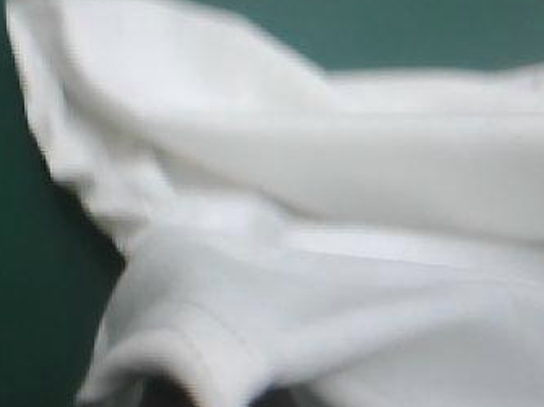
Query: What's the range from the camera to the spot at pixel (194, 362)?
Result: ~11.0 cm
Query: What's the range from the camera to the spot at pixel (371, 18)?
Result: ~34.1 cm
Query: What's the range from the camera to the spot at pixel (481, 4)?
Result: ~34.6 cm
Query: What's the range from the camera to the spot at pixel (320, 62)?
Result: ~33.4 cm
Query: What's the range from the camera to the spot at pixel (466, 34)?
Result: ~34.1 cm
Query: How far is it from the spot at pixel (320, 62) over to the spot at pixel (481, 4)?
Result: ~7.3 cm
